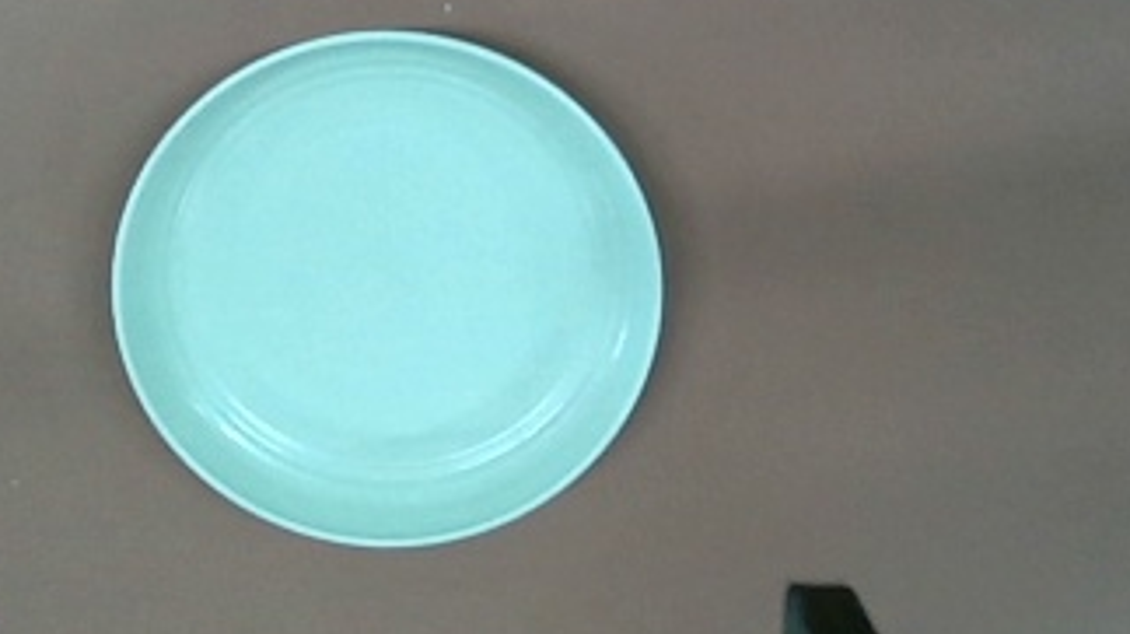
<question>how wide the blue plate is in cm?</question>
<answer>around 19.5 cm</answer>
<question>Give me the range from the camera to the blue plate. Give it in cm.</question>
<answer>around 50.2 cm</answer>
